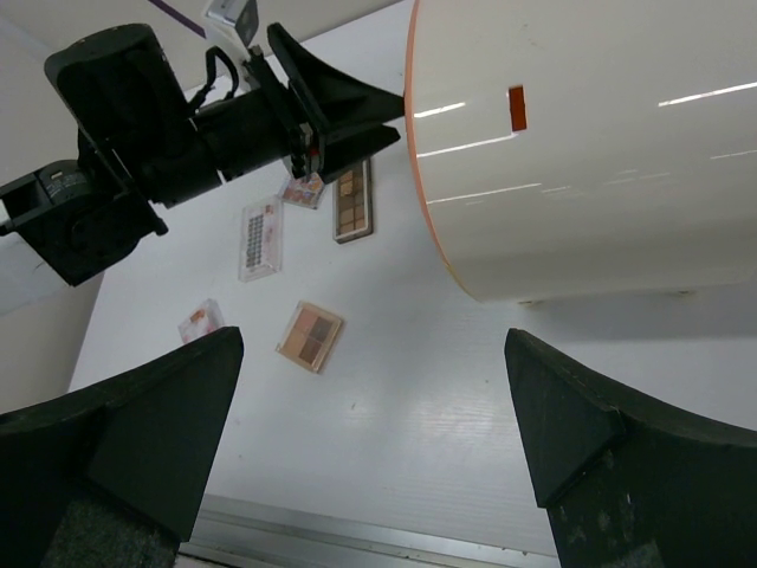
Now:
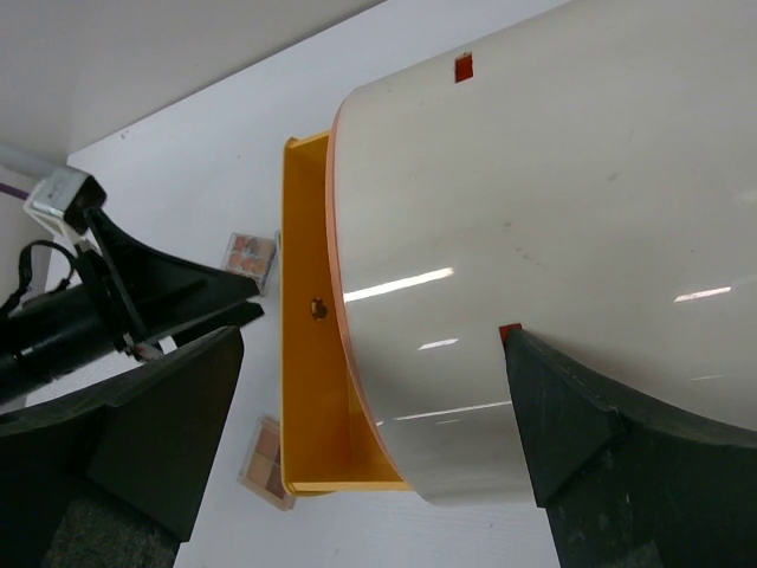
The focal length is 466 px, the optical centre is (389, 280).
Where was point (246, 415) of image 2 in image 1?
[289, 300]
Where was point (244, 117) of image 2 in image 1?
hidden
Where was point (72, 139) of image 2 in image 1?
hidden
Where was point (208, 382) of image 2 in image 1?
on the gripper
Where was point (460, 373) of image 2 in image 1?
[481, 120]
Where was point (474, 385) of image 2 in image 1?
[489, 127]
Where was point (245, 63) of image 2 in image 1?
[324, 27]
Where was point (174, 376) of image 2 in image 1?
on the gripper
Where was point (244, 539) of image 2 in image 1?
[274, 397]
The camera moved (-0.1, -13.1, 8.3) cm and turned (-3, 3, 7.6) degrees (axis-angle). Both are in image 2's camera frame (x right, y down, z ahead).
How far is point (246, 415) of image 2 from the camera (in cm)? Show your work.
Match in image 1: (289, 300)
Lens distortion: small
With the camera's turn undone = (289, 300) rotated by (3, -3, -7.6) degrees = (265, 291)
Disparity in y = 291 − 415 = -124 px
Pixels from centre = 291 − 280 = 11 px
Depth = (focal length × move down − pixels from centre × move ahead) / disparity = (466 × (-13.1) − 11 × 8.3) / (-124) = (-6104.6 − 91.3) / (-124) = -6195.9 / (-124) = 50.0 cm
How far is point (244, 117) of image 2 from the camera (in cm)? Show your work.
Match in image 1: hidden, so can't triangulate
Depth ≈ 61.3 cm
